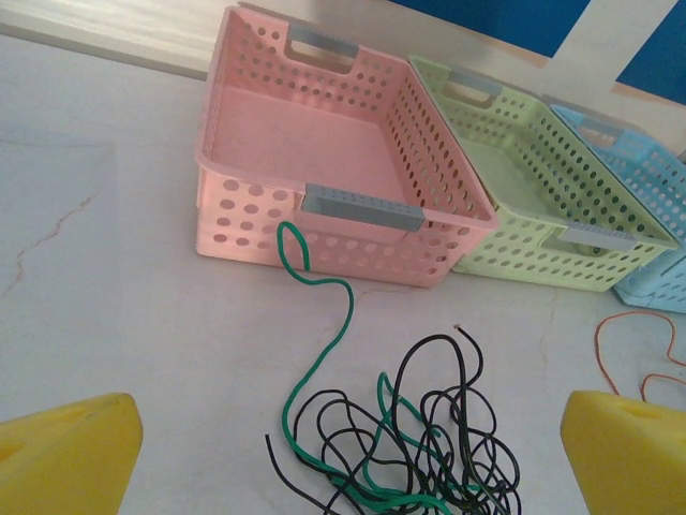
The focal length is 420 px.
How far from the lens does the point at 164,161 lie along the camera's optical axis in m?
0.350

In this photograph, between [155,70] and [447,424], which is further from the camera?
[155,70]

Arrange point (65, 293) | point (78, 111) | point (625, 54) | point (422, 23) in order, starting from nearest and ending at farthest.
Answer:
point (65, 293), point (78, 111), point (422, 23), point (625, 54)

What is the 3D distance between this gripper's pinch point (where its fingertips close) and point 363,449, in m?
0.158

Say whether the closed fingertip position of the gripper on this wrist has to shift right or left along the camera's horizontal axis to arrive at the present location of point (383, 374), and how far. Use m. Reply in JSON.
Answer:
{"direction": "right", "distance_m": 0.024}

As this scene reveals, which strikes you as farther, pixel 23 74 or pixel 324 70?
pixel 324 70

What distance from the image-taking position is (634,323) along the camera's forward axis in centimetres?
41.5

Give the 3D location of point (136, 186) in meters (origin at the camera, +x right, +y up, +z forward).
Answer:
(-0.158, 0.054, 0.320)

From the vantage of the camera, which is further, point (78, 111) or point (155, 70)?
point (155, 70)

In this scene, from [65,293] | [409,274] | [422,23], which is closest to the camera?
[65,293]

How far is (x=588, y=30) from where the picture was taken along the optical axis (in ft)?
1.806

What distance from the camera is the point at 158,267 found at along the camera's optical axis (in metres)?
0.275

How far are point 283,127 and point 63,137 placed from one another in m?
0.201

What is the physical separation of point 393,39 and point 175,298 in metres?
0.418

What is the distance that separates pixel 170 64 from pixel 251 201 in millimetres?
328

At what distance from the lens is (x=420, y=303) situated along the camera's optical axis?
33.4cm

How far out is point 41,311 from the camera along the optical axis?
0.230 meters

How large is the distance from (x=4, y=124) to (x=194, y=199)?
0.152 m

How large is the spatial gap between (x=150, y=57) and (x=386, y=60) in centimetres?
26.7

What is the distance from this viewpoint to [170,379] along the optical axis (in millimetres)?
228

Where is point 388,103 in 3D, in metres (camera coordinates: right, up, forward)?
(0.054, 0.184, 0.506)

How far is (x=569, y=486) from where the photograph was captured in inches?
10.23

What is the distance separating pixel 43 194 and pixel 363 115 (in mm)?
350

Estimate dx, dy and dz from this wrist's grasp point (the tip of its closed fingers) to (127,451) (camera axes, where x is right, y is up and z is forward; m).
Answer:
(-0.049, -0.007, -0.002)

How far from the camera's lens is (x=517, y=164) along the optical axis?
0.580 metres

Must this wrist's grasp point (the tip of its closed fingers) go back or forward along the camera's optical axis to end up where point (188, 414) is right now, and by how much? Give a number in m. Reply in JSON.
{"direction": "forward", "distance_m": 0.124}

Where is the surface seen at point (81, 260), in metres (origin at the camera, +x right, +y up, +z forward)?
(-0.163, -0.002, 0.260)
